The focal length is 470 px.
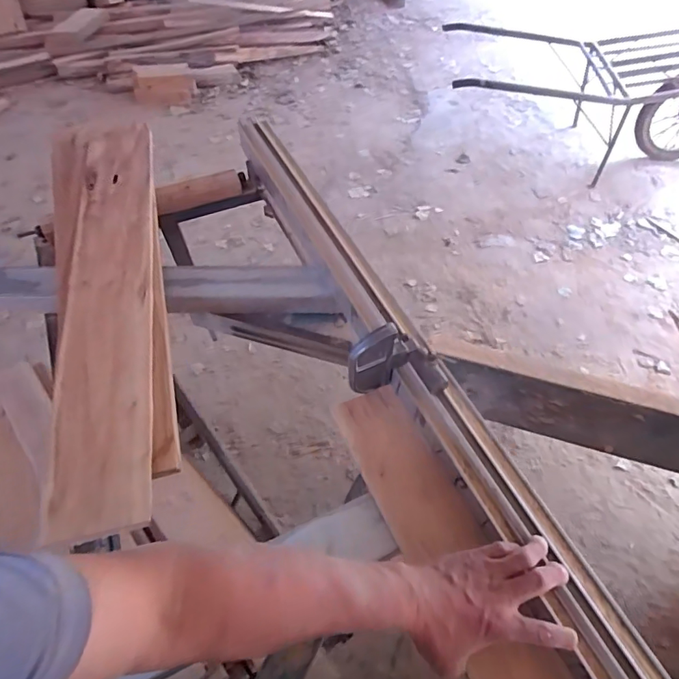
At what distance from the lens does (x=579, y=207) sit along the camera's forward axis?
7.435 ft

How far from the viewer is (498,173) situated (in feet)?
7.956

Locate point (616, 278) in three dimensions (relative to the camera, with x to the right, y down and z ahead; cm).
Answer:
(117.9, -25.9, 200.7)

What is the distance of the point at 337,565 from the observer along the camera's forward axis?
430 mm

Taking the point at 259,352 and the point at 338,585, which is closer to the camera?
the point at 338,585

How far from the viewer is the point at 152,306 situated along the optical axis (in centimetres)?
72.8

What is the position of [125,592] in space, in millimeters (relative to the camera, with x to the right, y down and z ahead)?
(-149, 177, 328)

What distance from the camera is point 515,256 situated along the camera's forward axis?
6.893 feet

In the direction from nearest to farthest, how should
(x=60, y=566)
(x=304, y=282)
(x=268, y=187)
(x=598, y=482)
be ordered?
(x=60, y=566) < (x=304, y=282) < (x=268, y=187) < (x=598, y=482)

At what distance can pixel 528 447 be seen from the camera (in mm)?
1548

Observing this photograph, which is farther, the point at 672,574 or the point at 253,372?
the point at 253,372

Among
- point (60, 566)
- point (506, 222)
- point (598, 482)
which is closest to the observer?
point (60, 566)

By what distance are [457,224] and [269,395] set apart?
4.069 feet

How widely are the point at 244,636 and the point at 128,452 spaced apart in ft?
0.962

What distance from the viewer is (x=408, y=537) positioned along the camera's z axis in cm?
56.0

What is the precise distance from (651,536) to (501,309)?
2.965ft

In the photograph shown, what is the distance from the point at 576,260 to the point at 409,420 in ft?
5.871

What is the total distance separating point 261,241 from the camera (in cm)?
215.2

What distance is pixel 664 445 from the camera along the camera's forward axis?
103.8 cm

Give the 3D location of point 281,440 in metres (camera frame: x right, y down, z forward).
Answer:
(-0.193, 0.335, 1.559)

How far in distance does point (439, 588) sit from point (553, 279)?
73.74 inches

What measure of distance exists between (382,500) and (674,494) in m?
1.316

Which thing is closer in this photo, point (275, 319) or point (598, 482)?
point (275, 319)
